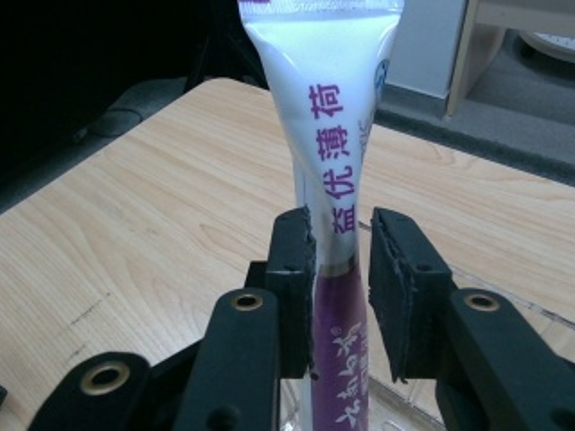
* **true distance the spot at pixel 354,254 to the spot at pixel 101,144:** 155cm
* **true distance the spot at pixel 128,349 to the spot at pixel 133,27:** 139cm
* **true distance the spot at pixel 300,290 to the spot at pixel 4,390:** 23cm
